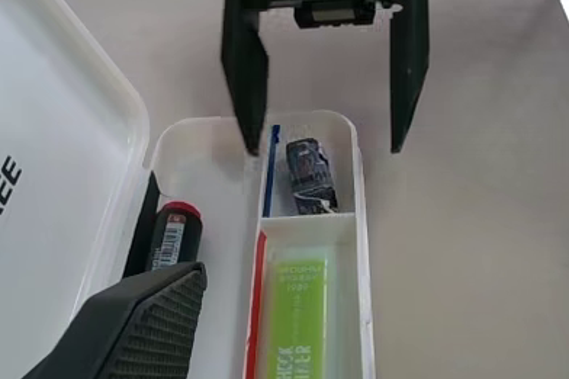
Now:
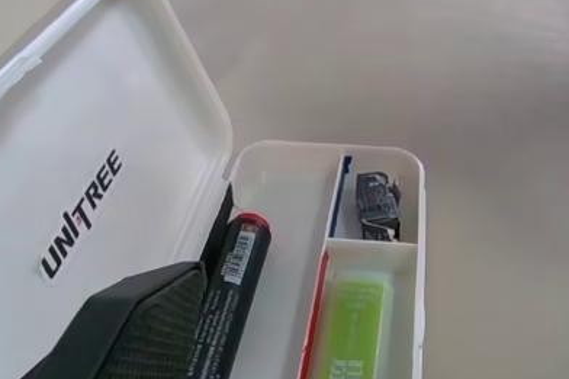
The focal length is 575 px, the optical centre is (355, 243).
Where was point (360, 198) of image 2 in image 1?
[291, 169]
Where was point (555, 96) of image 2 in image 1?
[487, 33]
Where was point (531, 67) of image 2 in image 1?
[461, 4]
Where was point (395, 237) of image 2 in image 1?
[331, 208]
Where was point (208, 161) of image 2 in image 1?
[124, 151]
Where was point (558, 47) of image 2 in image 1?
out of view
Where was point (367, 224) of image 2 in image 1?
[301, 197]
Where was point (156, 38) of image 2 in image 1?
[40, 23]
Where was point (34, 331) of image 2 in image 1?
out of view
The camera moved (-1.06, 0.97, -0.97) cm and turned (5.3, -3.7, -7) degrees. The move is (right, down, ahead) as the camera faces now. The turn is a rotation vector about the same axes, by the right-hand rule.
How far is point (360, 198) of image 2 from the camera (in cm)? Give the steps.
In image 1: (291, 169)
Lens distortion: small
Corrected for the turn = (291, 169) rotated by (-5.3, 3.7, 7) degrees = (335, 218)
Parallax in x = 335 - 360 = -25 px
Pixels from centre = 335 - 355 = -20 px
Depth = (focal length * move right - pixels from centre * move ahead) / parallax = (575 * (-1.06) - (-20) * (-0.97)) / (-25) = (-609.5 - 19.4) / (-25) = -628.9 / (-25) = 25.2 cm
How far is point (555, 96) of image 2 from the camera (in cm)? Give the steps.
In image 1: (487, 33)
Lens distortion: small
Corrected for the turn = (487, 33) rotated by (-5.3, 3.7, 7) degrees = (544, 108)
Parallax in y = 108 - 96 = 12 px
Pixels from centre = 108 - 243 = -135 px
Depth = (focal length * move down - pixels from centre * move ahead) / parallax = (575 * 0.97 - (-135) * (-0.97)) / 12 = (557.75 - 130.95) / 12 = 426.8 / 12 = 35.6 cm
